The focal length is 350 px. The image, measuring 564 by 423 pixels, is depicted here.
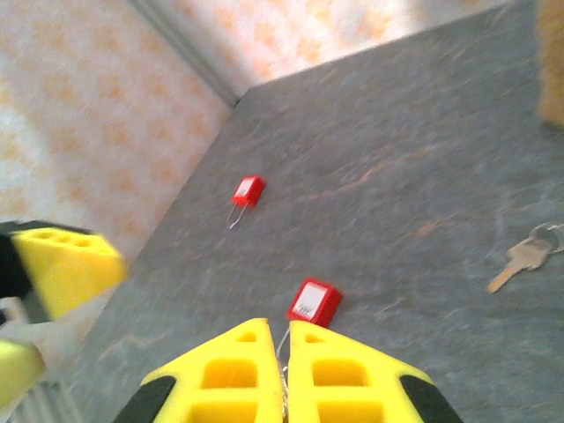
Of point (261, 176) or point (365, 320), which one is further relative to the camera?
point (261, 176)

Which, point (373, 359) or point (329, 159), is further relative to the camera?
point (329, 159)

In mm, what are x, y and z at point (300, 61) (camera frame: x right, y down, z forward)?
(29, -296, 689)

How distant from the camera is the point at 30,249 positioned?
0.197 meters

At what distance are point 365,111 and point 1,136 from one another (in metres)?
0.606

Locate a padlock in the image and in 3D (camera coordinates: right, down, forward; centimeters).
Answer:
[314,301], at (2.7, 8.9, 32.9)

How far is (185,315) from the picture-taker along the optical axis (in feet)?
1.547

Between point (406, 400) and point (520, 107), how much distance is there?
37.5cm

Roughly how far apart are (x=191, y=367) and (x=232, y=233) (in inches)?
17.85

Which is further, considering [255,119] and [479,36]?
[255,119]

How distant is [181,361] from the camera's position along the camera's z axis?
0.069 meters

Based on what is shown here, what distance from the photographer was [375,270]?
33.2 centimetres

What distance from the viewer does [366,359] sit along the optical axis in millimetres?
70

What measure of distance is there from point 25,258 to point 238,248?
30.1 centimetres

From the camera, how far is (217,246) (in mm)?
523

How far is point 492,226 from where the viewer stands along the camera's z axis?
0.941ft

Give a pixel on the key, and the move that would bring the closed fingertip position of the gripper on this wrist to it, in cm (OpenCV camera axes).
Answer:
(527, 256), offset (18.1, 0.0, 16.3)

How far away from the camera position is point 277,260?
1.390ft

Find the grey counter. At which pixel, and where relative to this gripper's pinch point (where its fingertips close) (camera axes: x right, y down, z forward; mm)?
(396,159), offset (128, -93, 306)

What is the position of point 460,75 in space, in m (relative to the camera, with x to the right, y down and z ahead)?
(0.212, -0.161, 0.413)
